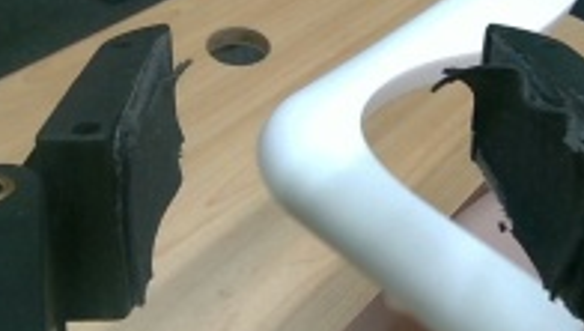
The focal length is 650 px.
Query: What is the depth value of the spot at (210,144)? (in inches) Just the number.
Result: 16.7
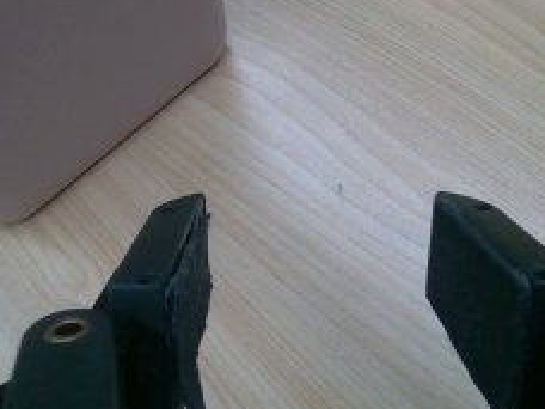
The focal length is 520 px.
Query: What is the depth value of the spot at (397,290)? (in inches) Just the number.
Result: 8.2
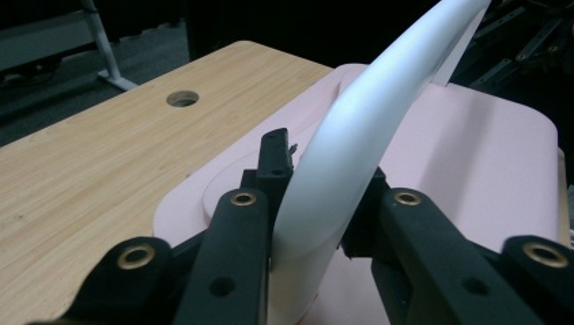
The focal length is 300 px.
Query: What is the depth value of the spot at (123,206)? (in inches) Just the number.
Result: 12.2
